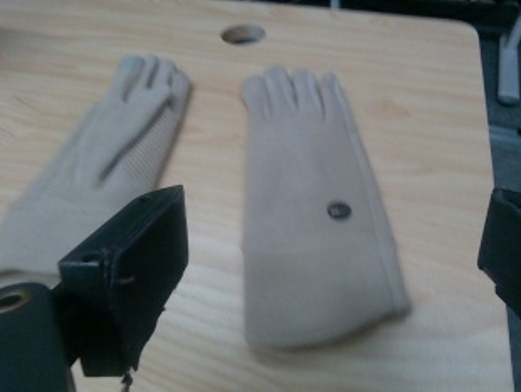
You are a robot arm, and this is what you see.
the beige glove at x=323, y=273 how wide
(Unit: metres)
0.086 m

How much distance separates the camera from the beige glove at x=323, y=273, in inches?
7.7 in

